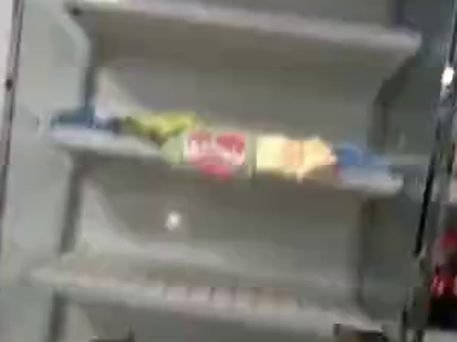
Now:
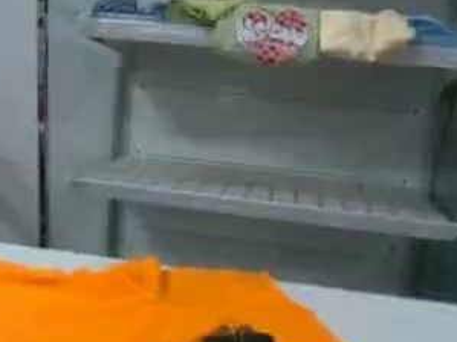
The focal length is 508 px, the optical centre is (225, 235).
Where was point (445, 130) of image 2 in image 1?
[367, 239]
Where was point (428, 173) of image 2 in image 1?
[354, 277]
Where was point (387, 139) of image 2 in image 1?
[317, 245]
